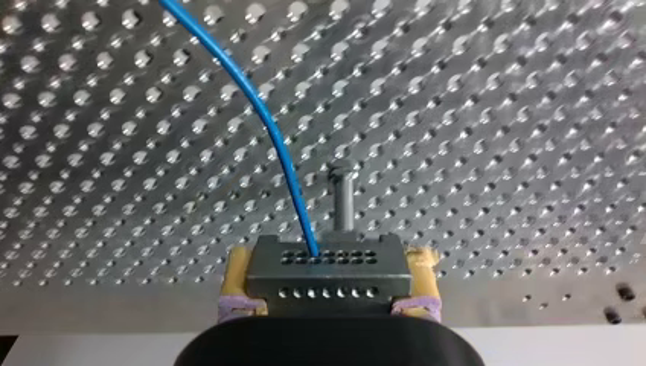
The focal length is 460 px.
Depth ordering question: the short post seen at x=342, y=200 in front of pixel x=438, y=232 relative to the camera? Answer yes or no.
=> yes
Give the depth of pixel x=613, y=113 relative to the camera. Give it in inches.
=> 9.9 in
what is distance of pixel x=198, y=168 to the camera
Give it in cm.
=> 28.2 cm
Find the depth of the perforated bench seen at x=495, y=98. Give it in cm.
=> 24.5 cm
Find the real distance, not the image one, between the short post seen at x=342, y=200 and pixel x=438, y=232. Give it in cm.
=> 8.5 cm
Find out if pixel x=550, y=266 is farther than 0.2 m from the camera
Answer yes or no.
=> yes
